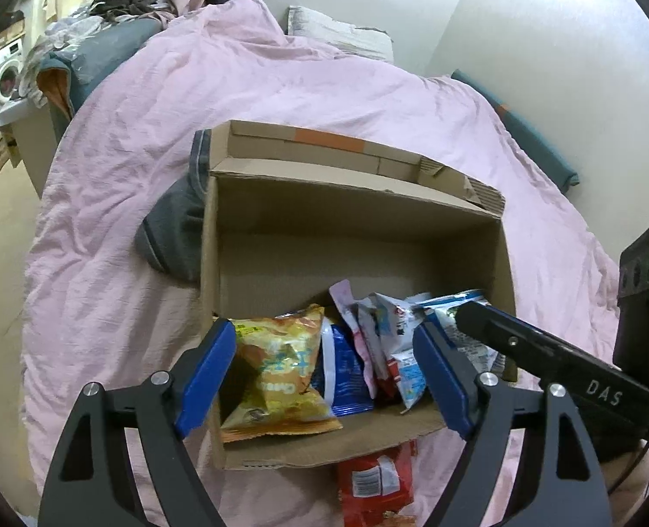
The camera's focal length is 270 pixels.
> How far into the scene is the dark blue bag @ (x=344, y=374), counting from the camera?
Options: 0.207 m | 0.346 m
0.207 m
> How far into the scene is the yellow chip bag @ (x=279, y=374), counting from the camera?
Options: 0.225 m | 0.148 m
0.148 m
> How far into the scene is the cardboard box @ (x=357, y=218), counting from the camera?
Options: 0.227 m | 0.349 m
0.227 m
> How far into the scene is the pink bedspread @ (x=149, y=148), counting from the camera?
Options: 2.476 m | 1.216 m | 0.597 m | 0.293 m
0.293 m
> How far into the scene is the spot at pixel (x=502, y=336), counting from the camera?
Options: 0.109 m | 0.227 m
0.109 m
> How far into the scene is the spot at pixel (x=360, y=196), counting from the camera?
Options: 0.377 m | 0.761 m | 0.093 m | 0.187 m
0.187 m
